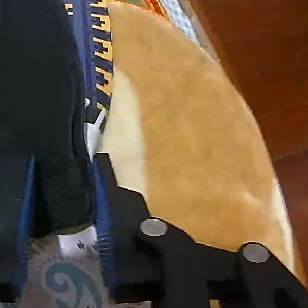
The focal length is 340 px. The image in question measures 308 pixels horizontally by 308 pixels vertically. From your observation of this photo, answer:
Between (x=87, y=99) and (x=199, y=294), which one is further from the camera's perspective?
(x=87, y=99)

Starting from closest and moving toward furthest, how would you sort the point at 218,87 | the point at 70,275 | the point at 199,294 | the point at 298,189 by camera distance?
the point at 199,294 < the point at 70,275 < the point at 218,87 < the point at 298,189

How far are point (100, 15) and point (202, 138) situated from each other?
0.081 m

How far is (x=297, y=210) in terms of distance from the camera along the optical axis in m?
0.801

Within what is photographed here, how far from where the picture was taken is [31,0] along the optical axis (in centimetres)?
15.3

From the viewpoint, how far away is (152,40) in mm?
170

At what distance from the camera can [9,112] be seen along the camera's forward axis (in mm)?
127

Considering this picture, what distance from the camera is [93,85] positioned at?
0.143 meters

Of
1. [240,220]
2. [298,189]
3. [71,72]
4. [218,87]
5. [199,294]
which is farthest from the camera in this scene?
[298,189]

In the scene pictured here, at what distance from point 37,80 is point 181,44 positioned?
8.9 centimetres

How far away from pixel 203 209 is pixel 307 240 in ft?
2.500

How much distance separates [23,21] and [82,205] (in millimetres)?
96

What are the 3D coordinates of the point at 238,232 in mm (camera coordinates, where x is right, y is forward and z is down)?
(41, 155, 38)

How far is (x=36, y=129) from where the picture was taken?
124mm

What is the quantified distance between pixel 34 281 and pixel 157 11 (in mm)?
216

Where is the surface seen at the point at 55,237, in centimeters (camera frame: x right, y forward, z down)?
(-3.4, 11.7, 3.1)

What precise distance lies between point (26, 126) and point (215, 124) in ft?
0.317

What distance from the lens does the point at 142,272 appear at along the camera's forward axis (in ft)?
0.245

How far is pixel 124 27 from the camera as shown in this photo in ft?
0.532

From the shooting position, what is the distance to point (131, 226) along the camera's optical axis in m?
0.086

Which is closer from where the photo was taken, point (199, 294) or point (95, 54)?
point (199, 294)

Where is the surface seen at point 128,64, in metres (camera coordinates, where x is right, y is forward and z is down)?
(-0.012, 0.155, -0.042)

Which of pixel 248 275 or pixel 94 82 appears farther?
pixel 94 82
